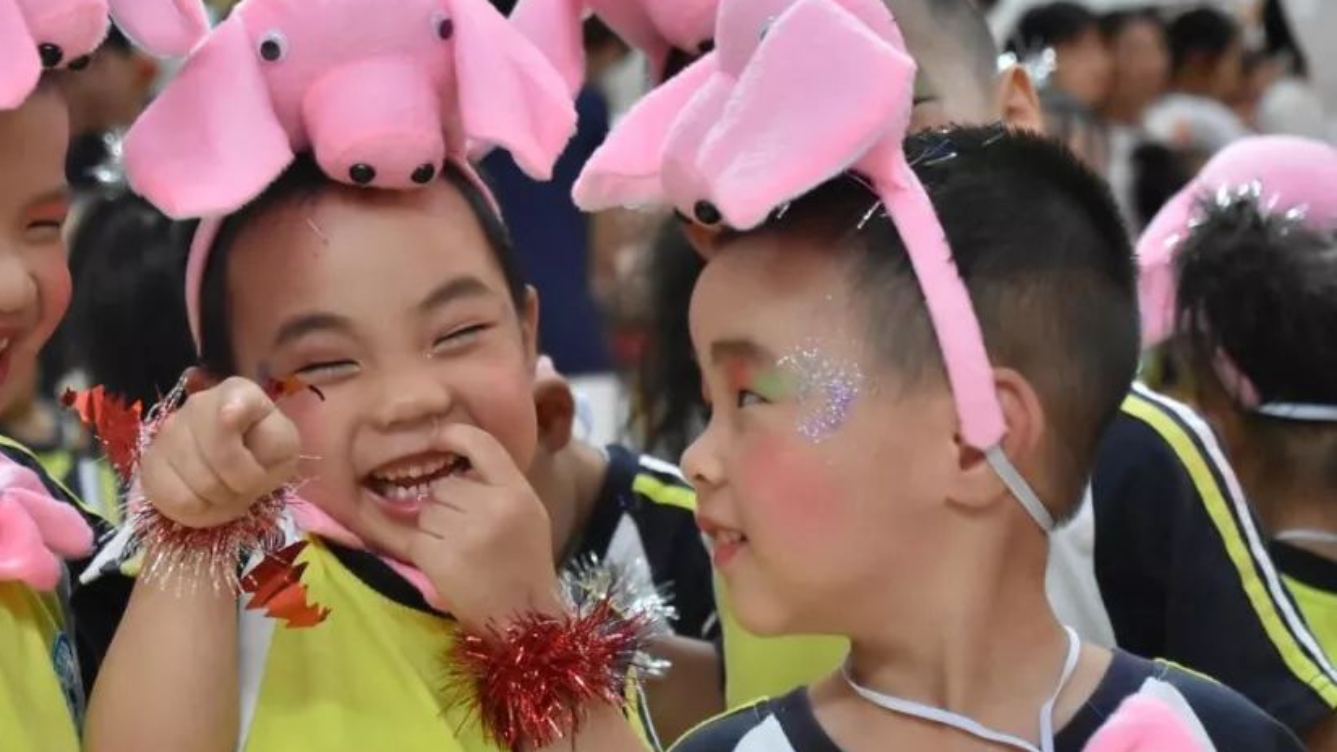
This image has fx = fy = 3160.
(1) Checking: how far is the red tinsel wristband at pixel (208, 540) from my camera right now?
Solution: 133.7 cm
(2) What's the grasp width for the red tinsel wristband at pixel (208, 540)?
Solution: 8.3 cm
